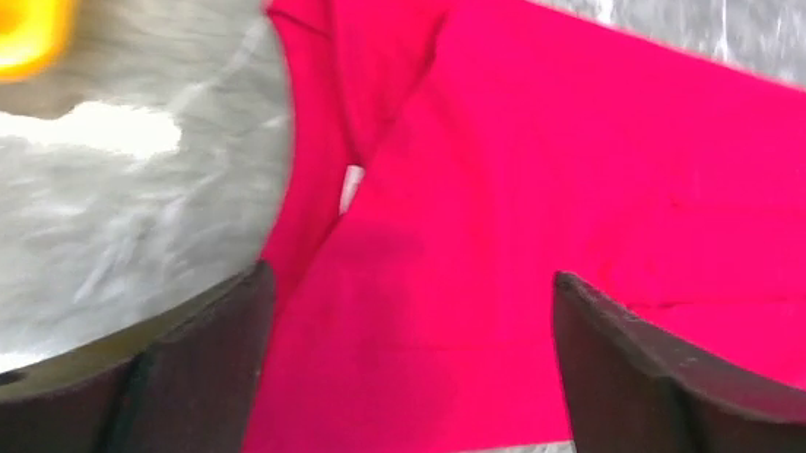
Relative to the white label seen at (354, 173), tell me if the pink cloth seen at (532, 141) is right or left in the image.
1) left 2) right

2

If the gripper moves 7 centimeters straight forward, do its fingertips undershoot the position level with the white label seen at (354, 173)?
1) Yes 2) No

1

